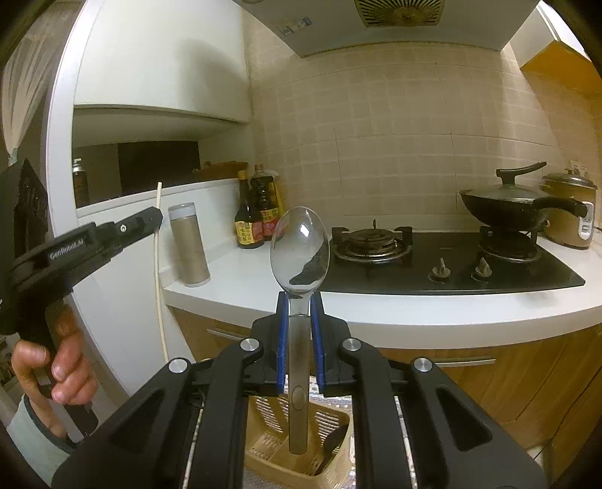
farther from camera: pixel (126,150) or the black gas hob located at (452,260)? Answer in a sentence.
Between pixel (126,150) and the black gas hob located at (452,260), the one lying at greater depth is pixel (126,150).
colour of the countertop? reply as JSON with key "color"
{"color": "white"}
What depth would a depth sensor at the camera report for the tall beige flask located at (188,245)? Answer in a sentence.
Along the camera's viewing axis, the tall beige flask located at (188,245) is 52.4 cm out.
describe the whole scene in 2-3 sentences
A kitchen with a curved counter, a two-burner gas stove and a lidded wok on the right burner, with bottles standing toward the left. In the foreground a black gripper holds a spoon upright above a tan plastic basket. At the left edge, a hand grips a second black device that is holding a thin stick.
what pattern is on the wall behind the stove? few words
grid of square tiles
